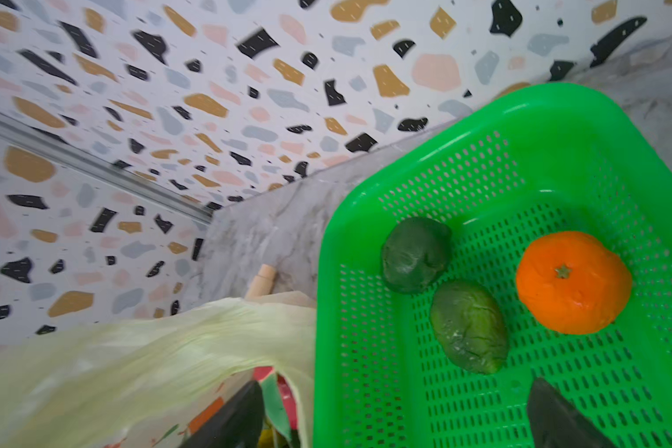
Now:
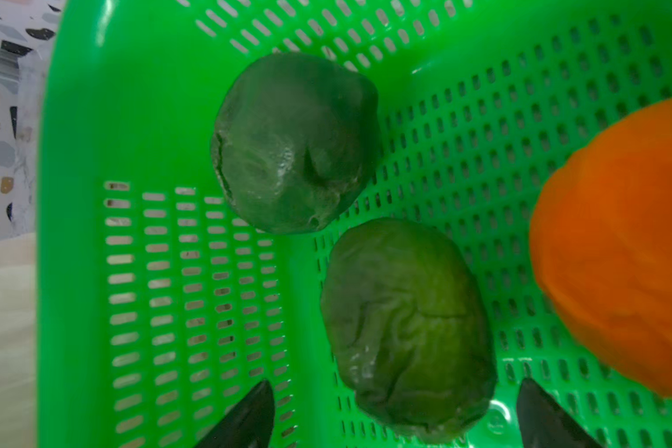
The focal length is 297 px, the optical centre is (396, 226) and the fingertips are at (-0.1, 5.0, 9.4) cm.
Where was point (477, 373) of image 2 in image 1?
[498, 335]
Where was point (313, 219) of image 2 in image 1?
[421, 284]
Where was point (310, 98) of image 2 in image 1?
[428, 232]
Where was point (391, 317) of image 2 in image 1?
[462, 308]
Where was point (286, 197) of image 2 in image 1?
[414, 271]
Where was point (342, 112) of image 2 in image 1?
[439, 238]
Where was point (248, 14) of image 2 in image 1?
[403, 204]
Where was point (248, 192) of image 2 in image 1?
[399, 268]
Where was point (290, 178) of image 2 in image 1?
[418, 262]
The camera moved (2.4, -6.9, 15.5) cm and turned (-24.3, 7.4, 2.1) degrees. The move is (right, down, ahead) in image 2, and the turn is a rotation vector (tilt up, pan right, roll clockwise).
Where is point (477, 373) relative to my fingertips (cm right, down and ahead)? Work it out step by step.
Same point in image 1: (498, 335)
Lens distortion: small
Corrected for the turn = (498, 335) rotated by (24.3, -7.4, -2.1) degrees = (453, 200)
Shift in y = 200 − 373 = -173 px
Pixels from centre = 200 − 226 = -26 px
Depth = (focal length × move down − pixels from centre × move ahead) ÷ shift = (297 × (-6.9) − (-26) × 15.5) ÷ (-173) = (-2049.3 − (-403)) ÷ (-173) = -1646.3 ÷ (-173) = 9.5 cm
Right of the camera ≈ 2.6 cm
Down from the camera ≈ 4.4 cm
Offset = (right, down, depth) − fingertips = (2.6, 4.4, 9.5) − (-0.1, 5.0, 9.4) = (2.7, -0.6, 0.1) cm
Would closing now pinch that exact spot? maybe
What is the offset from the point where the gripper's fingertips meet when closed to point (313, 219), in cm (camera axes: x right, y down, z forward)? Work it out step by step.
Same point in image 1: (421, 284)
Lens distortion: small
Corrected for the turn = (421, 284) rotated by (24.3, -7.4, -2.1) degrees = (382, 156)
Shift in x = 382 − 313 = 69 px
Pixels from centre = 382 − 396 = -14 px
Depth = (focal length × move right − pixels from centre × move ahead) ÷ shift = (297 × 2.4 − (-14) × 15.5) ÷ 69 = (712.8 − (-217)) ÷ 69 = 929.8 ÷ 69 = 13.5 cm
Right of the camera = (x − centre x) × depth ÷ focal length = (313 − 396) × 13.5 ÷ 297 = -3.8 cm
Down from the camera = (y − centre y) × depth ÷ focal length = (219 − 226) × 13.5 ÷ 297 = -0.3 cm
Offset = (right, down, depth) − fingertips = (-3.8, -0.3, 13.5) − (-0.1, 5.0, 9.4) = (-3.7, -5.3, 4.1) cm
Would closing now pinch that exact spot? no
